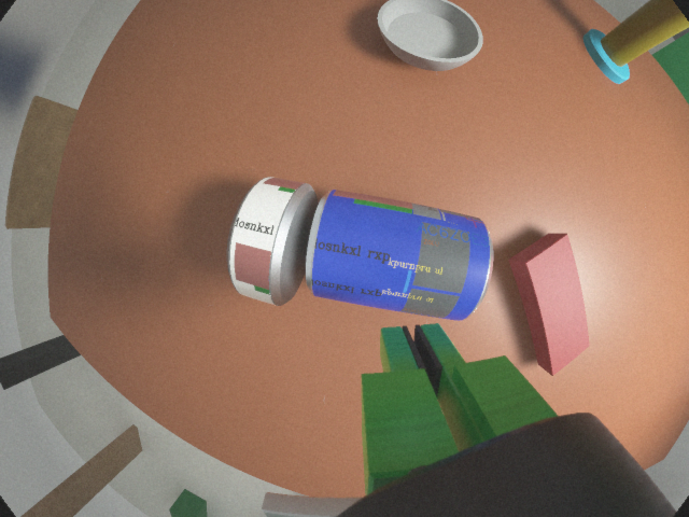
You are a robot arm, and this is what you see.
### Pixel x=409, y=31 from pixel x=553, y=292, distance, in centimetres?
28

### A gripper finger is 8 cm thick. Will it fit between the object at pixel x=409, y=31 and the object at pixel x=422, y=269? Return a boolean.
True

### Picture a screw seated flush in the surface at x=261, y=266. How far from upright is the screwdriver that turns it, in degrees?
16

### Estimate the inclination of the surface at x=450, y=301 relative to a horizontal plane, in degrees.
31

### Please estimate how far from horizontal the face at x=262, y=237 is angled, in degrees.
5

